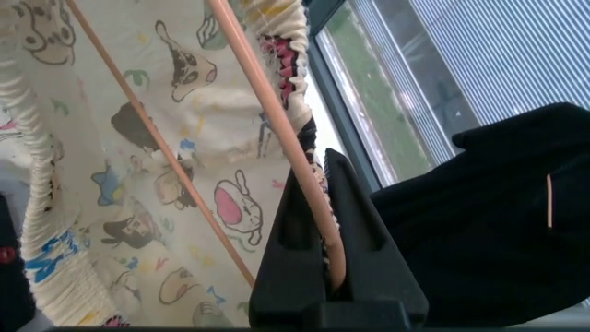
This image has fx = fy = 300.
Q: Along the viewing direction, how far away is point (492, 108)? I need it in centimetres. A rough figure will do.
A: Depth: 114 centimetres.
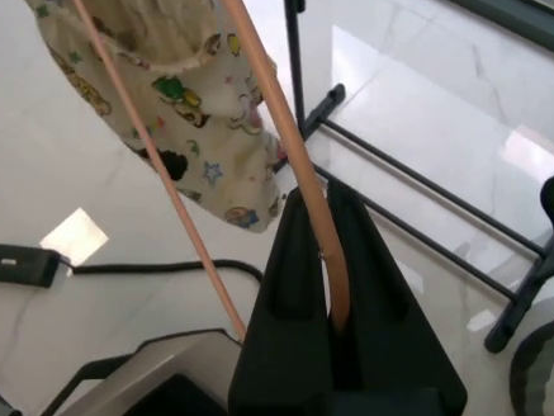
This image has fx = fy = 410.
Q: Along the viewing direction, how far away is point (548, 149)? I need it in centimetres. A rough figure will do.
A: Depth: 114 centimetres.
